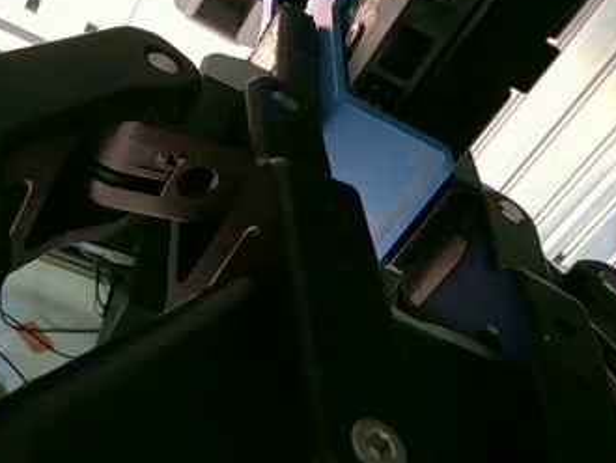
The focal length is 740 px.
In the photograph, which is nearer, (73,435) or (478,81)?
(73,435)

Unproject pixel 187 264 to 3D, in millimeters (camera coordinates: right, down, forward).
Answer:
(-17, 5, 109)

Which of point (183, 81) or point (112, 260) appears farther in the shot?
point (112, 260)

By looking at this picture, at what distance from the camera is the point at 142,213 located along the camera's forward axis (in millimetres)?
109

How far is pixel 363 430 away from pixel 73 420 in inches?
1.00

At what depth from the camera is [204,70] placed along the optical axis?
121 millimetres

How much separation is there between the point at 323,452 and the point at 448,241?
68mm

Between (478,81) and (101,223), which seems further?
(478,81)

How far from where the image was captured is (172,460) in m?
0.066

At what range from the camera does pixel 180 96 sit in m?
0.104

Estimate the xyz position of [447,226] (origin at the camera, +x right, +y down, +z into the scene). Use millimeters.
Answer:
(24, -1, 130)

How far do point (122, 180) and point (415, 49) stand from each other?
55 millimetres

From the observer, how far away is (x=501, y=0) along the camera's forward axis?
0.392 feet

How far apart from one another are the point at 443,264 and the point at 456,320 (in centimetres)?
1.5

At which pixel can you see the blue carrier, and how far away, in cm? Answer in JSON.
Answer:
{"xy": [392, 172], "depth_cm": 13.4}

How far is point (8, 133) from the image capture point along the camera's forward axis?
0.083 metres

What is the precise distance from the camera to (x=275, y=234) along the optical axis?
0.287 feet

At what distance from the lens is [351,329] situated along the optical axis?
0.259 ft
